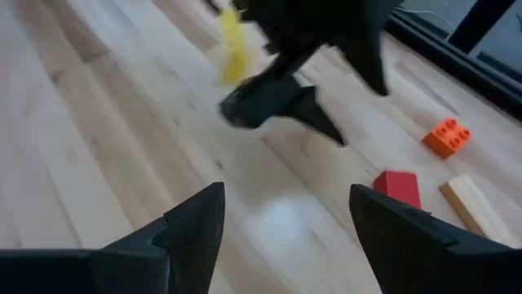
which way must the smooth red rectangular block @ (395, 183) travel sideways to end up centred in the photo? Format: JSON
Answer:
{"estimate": "left"}
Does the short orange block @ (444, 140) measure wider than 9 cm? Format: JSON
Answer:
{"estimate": false}
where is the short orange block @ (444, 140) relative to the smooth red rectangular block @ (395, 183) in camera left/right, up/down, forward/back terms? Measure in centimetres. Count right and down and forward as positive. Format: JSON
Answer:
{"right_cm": 6.7, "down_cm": -4.0, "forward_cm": 3.2}
